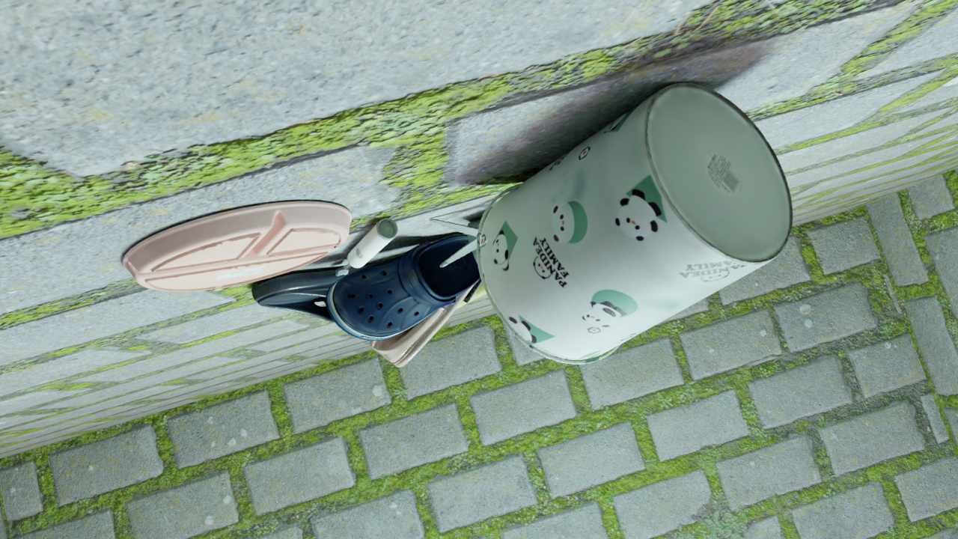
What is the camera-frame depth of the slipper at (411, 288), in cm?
96.4
